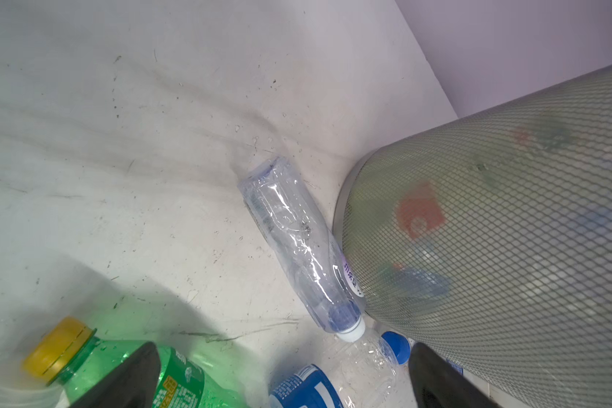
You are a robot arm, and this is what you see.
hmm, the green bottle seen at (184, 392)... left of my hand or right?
Left

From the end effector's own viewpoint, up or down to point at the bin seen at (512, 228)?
Up

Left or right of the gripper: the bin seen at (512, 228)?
Right

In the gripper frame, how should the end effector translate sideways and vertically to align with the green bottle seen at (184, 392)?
Left: 6.2 centimeters and down: 7.3 centimeters

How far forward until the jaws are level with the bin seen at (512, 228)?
5.7 centimeters

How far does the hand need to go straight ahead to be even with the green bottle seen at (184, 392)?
3.1 centimeters

